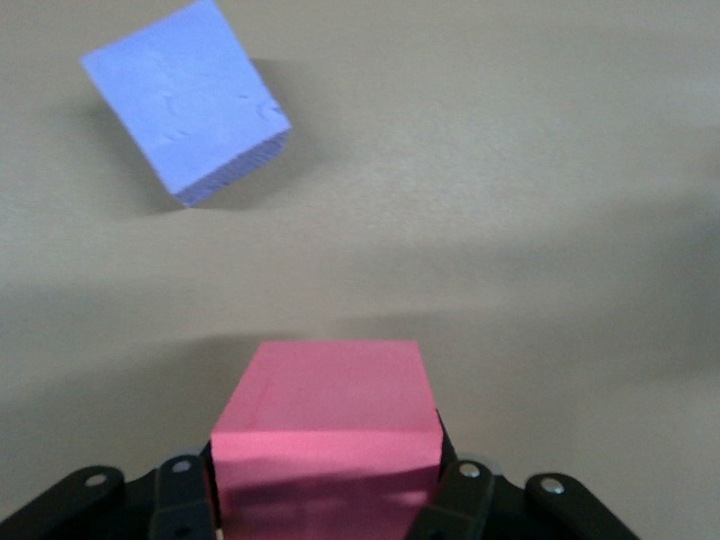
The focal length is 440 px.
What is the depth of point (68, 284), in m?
0.227
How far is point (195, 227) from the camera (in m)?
0.241
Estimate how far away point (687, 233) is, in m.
0.334
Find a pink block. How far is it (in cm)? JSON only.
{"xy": [329, 432], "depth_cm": 11.1}
